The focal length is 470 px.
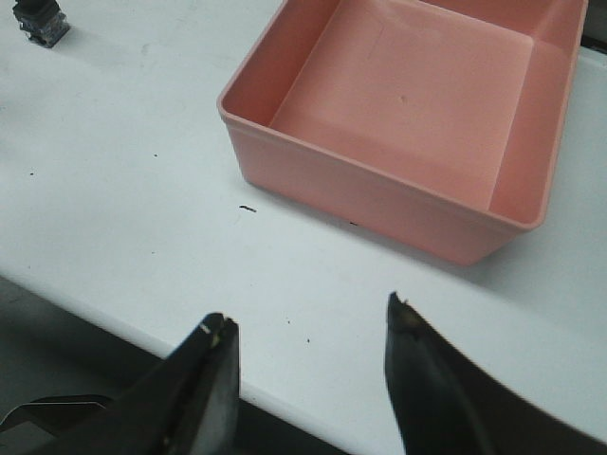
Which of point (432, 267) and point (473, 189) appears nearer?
point (432, 267)

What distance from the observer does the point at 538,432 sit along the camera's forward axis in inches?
2.48

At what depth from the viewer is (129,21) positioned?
50.6 cm

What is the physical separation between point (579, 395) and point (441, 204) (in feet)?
0.609

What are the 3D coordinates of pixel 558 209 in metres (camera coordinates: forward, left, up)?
(0.425, -0.232, 0.006)

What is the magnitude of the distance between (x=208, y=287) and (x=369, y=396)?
0.490 feet

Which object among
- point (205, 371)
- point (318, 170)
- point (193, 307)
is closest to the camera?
point (205, 371)

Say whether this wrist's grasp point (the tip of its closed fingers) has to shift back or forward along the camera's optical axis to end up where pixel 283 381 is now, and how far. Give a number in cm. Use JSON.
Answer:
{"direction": "forward", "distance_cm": 23.1}

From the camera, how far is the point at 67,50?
48.3 cm

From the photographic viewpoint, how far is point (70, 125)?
1.449 ft

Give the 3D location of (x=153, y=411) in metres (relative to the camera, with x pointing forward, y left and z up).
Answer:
(0.072, 0.022, -0.030)

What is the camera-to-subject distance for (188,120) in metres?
0.451

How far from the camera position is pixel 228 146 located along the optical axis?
1.442ft

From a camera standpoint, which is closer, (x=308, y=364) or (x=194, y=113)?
(x=308, y=364)

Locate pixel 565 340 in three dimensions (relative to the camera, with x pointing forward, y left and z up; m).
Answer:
(0.371, -0.209, -0.098)

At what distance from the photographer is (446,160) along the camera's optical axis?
1.446 ft

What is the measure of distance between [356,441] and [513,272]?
190 millimetres

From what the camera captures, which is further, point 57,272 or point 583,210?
point 583,210

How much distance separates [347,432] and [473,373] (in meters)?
0.283

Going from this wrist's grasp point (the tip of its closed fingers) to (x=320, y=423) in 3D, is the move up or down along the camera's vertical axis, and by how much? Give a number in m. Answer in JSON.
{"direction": "down", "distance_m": 0.116}

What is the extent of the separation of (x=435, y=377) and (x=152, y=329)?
1.040 feet

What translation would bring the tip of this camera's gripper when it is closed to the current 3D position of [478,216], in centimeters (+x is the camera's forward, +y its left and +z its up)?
(19.6, -11.5, 3.2)

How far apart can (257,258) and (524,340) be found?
0.221 meters

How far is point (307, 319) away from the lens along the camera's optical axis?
1.211 ft

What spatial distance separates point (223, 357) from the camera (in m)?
0.097

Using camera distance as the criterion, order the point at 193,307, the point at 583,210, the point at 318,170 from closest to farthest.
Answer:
the point at 318,170 < the point at 193,307 < the point at 583,210

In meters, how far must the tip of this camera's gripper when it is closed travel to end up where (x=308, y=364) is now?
0.251
